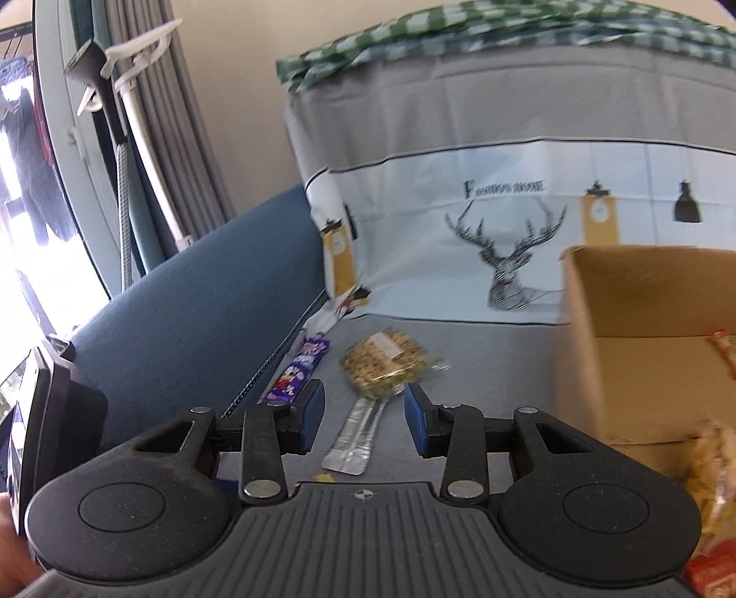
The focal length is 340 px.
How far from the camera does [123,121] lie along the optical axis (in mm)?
516

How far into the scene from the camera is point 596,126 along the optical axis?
0.383m

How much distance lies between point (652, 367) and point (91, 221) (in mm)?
1228

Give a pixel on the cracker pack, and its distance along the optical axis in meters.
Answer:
(384, 364), 0.348 meters

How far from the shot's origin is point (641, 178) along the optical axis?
1.224 ft

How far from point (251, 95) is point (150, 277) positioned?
66.0cm

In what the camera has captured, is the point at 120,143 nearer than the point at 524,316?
No

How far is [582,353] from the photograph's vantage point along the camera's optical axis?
169 mm

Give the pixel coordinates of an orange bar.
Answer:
(722, 350)

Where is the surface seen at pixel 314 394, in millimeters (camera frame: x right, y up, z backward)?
(-18, -30, -118)

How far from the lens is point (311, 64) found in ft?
1.569

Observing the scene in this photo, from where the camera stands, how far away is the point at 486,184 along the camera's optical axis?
1.590 ft

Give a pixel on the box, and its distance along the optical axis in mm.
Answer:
(644, 313), 263 mm

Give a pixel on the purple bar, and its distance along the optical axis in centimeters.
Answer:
[301, 368], 40.3 centimeters

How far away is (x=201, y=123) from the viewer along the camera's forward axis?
81.2 centimetres

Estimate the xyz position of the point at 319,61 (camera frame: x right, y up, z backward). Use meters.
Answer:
(-0.079, 0.424, -0.473)

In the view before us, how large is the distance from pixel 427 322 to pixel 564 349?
21.7cm

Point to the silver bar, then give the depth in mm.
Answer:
[357, 433], 319 mm

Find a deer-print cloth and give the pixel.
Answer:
(506, 258)

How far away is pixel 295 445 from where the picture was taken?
0.304ft

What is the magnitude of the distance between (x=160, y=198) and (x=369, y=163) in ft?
1.568

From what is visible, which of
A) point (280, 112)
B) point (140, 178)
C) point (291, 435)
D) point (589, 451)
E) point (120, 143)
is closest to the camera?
point (589, 451)

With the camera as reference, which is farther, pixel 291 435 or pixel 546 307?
pixel 546 307
